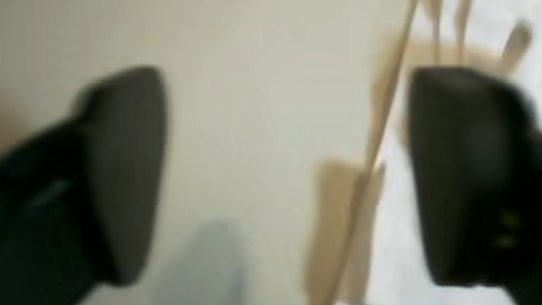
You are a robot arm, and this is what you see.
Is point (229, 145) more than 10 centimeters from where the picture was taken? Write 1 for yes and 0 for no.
1

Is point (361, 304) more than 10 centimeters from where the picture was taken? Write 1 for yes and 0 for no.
1

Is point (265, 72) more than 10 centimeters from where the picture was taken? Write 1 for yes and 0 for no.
1

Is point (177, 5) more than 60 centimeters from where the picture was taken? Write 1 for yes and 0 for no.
0

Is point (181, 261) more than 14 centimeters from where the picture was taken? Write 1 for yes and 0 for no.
1

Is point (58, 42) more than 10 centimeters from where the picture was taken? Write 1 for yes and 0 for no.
1

